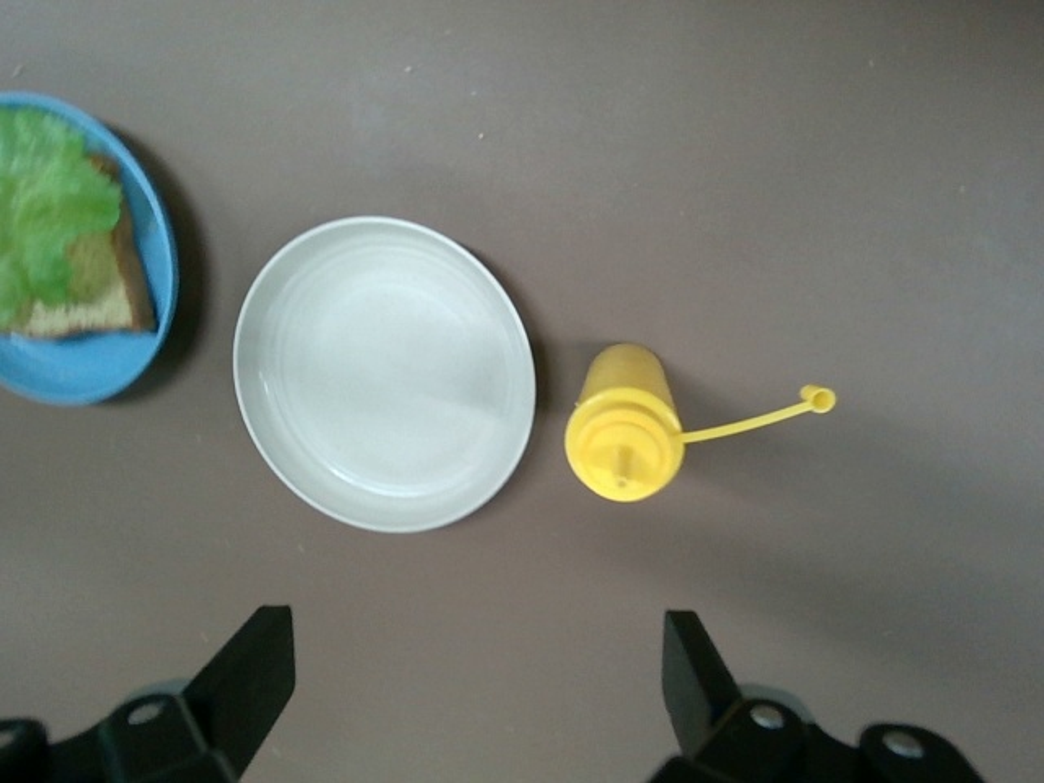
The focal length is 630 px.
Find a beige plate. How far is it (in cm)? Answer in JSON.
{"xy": [384, 371], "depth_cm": 41.0}
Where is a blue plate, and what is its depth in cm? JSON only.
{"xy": [87, 367], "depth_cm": 44.7}
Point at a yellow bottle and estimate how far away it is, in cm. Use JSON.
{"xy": [623, 441], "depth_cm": 24.2}
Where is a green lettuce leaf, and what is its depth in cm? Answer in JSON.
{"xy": [51, 207], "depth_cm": 39.6}
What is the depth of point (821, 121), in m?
0.340
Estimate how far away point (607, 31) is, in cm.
34.9
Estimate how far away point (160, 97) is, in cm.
40.5
